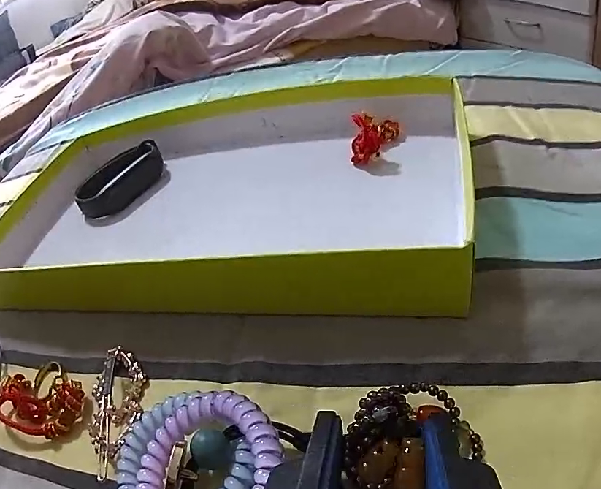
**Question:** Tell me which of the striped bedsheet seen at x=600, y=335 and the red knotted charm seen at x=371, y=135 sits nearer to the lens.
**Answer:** striped bedsheet

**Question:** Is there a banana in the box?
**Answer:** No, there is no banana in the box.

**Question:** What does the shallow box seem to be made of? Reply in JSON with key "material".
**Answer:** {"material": "cardboard"}

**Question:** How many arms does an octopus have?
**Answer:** An octopus has eight arms.

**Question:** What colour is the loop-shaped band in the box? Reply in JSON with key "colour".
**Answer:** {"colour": "black"}

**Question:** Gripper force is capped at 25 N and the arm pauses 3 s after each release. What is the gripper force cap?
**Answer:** 25 N

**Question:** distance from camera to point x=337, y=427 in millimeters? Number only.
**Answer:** 103

